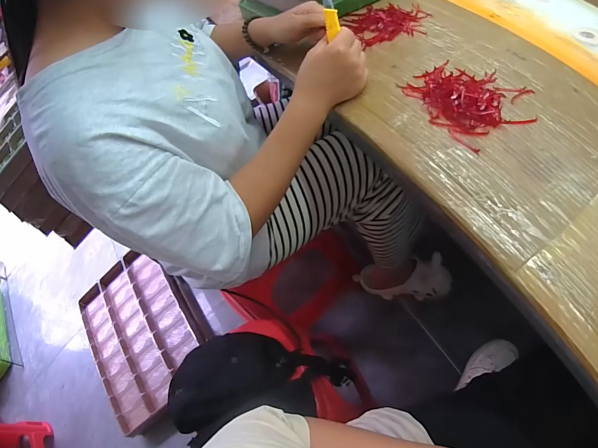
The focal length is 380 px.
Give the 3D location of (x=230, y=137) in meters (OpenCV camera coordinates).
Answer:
(-0.090, -0.114, 0.476)

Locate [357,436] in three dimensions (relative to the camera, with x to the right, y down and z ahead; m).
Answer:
(0.054, 0.208, 0.323)

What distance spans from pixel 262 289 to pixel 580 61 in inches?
31.28

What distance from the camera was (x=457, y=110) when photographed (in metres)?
0.40

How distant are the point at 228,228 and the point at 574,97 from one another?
474mm

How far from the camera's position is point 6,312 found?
190.5 centimetres

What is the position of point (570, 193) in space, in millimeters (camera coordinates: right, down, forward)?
(277, -44, 315)

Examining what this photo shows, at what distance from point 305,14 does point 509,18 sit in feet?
1.08

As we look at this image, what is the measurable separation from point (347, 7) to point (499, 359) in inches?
31.08

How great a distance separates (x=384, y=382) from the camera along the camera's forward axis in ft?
3.39

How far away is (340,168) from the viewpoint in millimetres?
643

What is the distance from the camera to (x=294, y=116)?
44.4 cm

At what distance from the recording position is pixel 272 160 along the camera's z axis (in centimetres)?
45.0

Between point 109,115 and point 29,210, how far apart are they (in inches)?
26.03

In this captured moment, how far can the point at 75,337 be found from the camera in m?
1.50

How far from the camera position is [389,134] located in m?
0.42

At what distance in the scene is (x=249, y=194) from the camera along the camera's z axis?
0.46 meters

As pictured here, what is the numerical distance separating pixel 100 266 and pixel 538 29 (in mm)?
1893
